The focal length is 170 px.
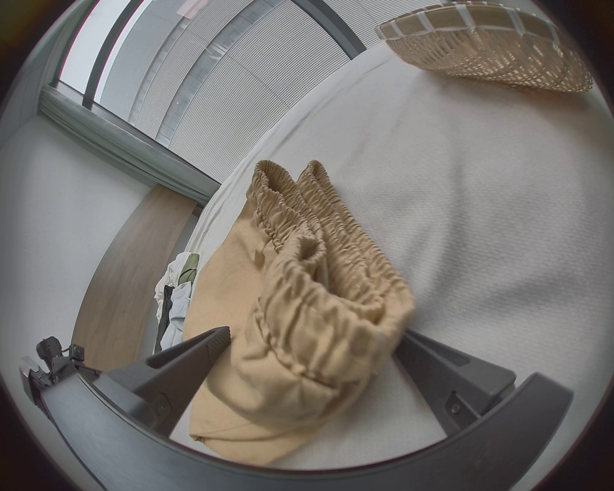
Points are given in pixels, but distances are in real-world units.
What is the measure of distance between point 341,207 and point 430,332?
82 millimetres

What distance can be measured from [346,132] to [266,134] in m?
0.833

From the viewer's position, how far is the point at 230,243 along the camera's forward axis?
0.601 ft

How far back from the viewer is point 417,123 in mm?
101

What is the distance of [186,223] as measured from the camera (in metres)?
1.097

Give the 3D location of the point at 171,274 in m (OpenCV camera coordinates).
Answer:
(-0.507, 0.104, 0.516)

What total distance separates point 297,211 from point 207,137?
53.53 inches

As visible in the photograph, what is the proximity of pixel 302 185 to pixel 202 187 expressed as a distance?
4.575 feet

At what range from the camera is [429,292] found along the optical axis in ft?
0.197

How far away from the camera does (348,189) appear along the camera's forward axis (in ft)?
0.421

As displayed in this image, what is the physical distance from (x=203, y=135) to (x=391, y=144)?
4.483 feet

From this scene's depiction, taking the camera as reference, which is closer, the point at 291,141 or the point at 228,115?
the point at 291,141

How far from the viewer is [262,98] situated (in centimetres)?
82.2

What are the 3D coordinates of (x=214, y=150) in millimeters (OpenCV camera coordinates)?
(-688, -728, 1044)

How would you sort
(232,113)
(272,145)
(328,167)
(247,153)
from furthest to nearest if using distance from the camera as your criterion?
(247,153) > (232,113) > (272,145) > (328,167)

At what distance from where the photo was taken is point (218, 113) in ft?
2.792

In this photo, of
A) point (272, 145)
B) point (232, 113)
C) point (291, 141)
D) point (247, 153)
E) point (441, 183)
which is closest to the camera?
point (441, 183)

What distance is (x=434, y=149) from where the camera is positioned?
0.269 ft

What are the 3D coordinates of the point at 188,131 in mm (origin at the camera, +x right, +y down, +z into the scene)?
(-857, -837, 896)

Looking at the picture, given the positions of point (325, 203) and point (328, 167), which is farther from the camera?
point (328, 167)

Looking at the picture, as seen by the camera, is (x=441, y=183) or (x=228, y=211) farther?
(x=228, y=211)

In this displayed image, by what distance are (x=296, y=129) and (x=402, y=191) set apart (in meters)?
0.359

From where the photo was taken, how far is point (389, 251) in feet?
0.269
